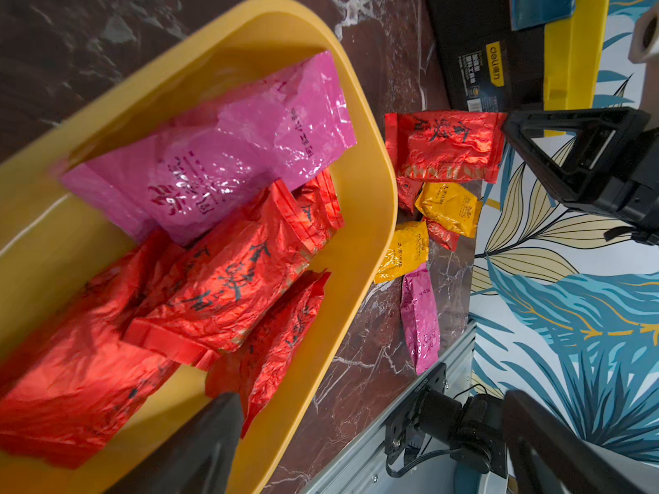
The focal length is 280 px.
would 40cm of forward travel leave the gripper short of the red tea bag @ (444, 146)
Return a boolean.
false
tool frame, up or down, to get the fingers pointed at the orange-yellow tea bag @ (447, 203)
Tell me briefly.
It's down.
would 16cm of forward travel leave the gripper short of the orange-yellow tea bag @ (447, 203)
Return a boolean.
true
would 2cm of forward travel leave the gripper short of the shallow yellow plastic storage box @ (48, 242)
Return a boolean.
true
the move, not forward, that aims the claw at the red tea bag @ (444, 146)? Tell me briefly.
That's 6.4cm right and 5.1cm up.
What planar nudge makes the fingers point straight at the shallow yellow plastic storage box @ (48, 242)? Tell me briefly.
Translate 14.3cm left and 3.4cm up.
